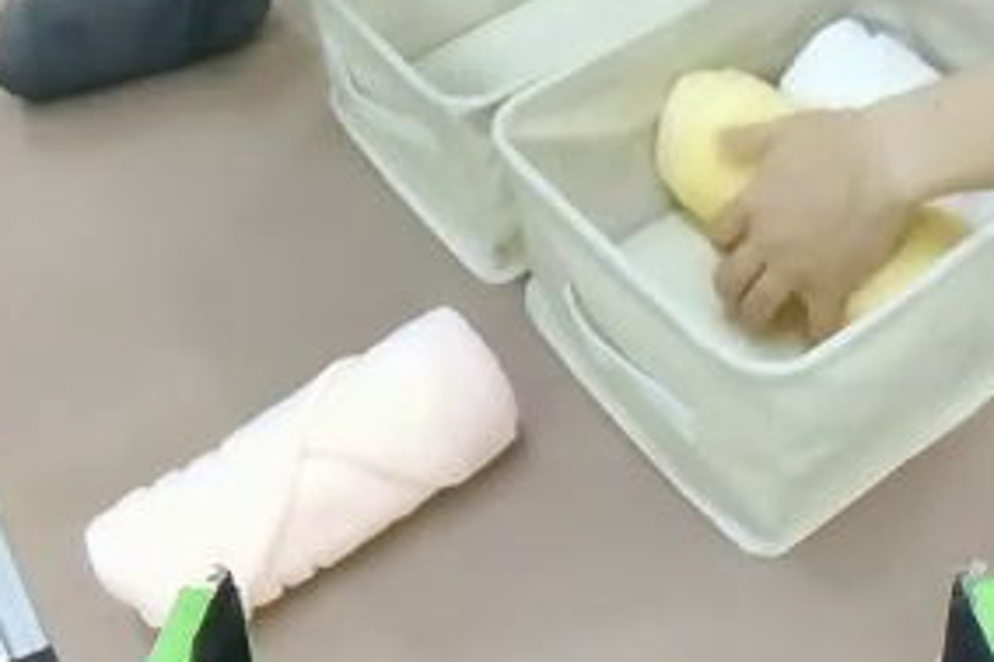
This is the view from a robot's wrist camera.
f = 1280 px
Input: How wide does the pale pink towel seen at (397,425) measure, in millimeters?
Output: Around 78 millimeters, I'd say.
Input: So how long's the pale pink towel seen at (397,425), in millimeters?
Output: Estimated 216 millimeters.
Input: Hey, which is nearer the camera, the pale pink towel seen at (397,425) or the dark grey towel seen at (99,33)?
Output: Closer: the pale pink towel
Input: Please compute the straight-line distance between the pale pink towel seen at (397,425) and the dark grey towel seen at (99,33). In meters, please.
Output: Close to 0.430 meters.
